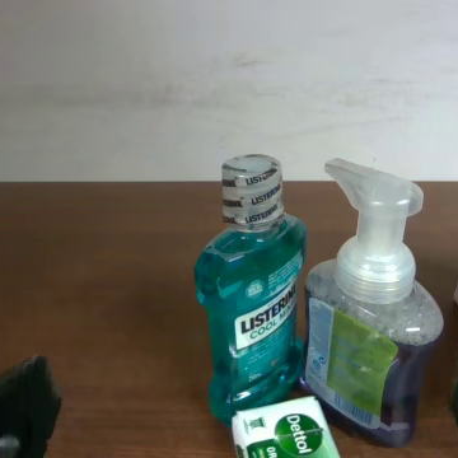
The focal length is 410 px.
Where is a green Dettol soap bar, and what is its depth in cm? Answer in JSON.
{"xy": [280, 430], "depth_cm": 23.8}
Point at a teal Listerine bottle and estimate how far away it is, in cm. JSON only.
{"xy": [252, 258], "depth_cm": 21.4}
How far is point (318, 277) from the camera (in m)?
0.253
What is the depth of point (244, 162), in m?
0.214
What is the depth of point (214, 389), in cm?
26.7
